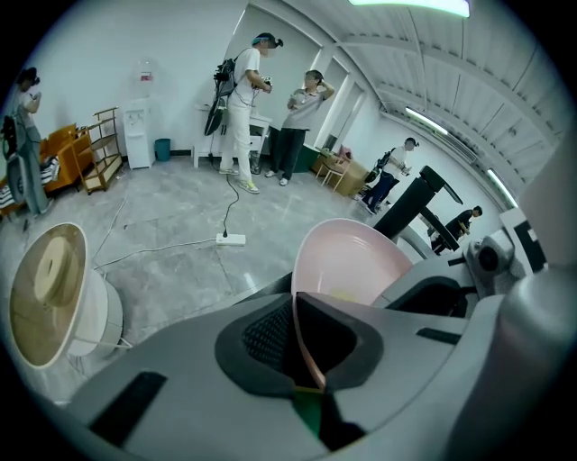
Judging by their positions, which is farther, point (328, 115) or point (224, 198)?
point (328, 115)

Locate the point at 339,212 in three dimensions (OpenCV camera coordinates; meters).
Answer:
(0.769, -0.231, 2.039)

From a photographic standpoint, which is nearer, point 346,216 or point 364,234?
point 364,234

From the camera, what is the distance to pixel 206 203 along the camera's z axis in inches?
45.75

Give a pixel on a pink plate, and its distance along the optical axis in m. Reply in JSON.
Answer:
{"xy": [356, 261], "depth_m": 0.164}

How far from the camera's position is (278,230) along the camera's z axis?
128.3 centimetres

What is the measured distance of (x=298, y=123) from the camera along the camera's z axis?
1437 millimetres

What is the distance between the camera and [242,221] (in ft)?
3.888

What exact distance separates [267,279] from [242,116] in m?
1.544

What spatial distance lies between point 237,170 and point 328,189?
5.626ft

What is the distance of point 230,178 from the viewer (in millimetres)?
1580

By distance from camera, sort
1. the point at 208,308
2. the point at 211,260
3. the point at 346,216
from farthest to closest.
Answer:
1. the point at 346,216
2. the point at 211,260
3. the point at 208,308

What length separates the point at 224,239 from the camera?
953 millimetres

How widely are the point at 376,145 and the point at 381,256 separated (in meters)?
5.328

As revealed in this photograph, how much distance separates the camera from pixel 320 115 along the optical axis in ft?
8.307

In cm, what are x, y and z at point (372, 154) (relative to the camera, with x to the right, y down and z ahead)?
(283.3, -252.0, 390.5)

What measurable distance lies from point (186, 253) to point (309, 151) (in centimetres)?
250.0

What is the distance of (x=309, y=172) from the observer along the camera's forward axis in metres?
2.854
